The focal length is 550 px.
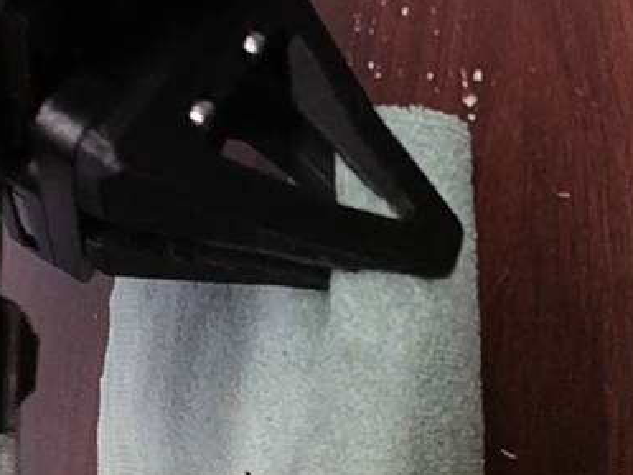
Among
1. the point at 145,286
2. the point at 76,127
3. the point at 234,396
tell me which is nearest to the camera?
the point at 76,127

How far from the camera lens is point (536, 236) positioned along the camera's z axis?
129mm

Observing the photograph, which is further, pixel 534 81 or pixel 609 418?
pixel 534 81

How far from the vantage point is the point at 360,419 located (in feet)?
0.354

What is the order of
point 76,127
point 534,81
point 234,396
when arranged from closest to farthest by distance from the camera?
point 76,127 → point 534,81 → point 234,396

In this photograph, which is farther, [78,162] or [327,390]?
[327,390]

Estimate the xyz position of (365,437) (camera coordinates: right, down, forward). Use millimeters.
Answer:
(9, 40, 106)

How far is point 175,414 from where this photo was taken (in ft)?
0.619

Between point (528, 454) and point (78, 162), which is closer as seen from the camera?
point (78, 162)

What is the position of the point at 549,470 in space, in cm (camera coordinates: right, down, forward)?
(5.1, 5.4, 11.1)

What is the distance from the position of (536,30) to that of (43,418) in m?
0.336

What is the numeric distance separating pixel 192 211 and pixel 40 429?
0.969ft

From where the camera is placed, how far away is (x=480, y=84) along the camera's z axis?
0.504ft

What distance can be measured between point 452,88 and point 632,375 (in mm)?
99

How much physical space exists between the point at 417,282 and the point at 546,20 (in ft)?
0.293

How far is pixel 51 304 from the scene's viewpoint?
0.339 meters

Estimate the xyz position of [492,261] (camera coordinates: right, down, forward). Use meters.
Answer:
(0.045, 0.006, 0.136)

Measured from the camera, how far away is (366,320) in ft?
0.378

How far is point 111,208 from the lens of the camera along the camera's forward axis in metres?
0.092

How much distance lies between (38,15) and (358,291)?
0.081 m

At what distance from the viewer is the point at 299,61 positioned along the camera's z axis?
114 mm

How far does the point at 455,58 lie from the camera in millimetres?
163
